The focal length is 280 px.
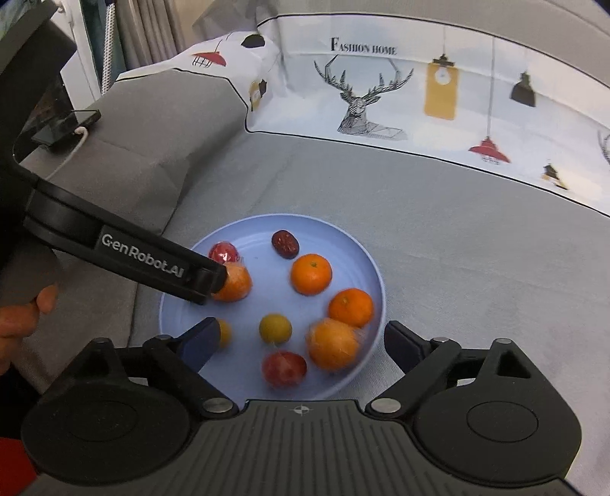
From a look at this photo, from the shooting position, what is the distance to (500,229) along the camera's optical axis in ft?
0.958

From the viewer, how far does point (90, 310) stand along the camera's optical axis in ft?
0.727

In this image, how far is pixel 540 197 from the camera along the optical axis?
32.1 cm

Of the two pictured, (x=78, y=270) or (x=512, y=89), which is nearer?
(x=78, y=270)

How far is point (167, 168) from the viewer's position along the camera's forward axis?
300 millimetres

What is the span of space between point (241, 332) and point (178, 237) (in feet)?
0.524

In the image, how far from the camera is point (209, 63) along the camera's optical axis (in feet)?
1.285

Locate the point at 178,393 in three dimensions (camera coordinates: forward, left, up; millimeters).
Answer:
(63, 32, -35)

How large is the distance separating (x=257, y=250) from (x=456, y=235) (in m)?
0.223

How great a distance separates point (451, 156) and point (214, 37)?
659mm

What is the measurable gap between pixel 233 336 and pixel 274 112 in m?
0.443

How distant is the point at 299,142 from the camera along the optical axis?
0.447m

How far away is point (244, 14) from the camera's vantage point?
0.507 meters

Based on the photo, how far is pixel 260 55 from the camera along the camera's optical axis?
455 mm

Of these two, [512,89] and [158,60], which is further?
[158,60]

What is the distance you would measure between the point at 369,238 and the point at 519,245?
0.629 ft

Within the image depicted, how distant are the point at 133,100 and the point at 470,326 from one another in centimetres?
47.8

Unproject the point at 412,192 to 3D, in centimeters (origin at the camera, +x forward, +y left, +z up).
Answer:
(34.8, -14.2, 8.3)

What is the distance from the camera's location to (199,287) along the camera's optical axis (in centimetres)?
12.8

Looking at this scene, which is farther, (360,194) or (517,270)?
(360,194)

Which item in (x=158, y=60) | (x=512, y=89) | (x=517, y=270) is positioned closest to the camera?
(x=517, y=270)

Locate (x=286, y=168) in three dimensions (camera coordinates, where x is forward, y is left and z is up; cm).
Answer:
(40.1, 2.5, 12.7)

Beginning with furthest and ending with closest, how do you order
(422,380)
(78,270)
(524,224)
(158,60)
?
(158,60) > (524,224) > (78,270) > (422,380)
